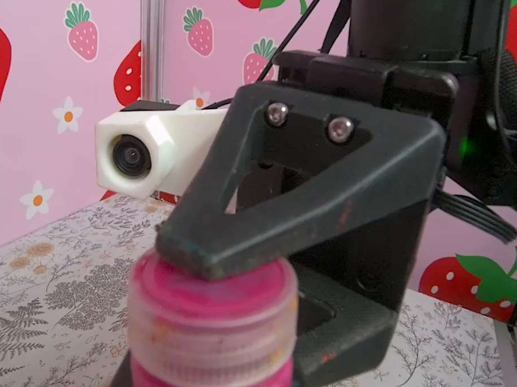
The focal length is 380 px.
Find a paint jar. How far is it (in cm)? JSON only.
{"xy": [211, 333], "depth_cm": 6.4}
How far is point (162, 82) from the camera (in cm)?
84.6
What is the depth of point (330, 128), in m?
0.113
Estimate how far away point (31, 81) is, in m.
0.632
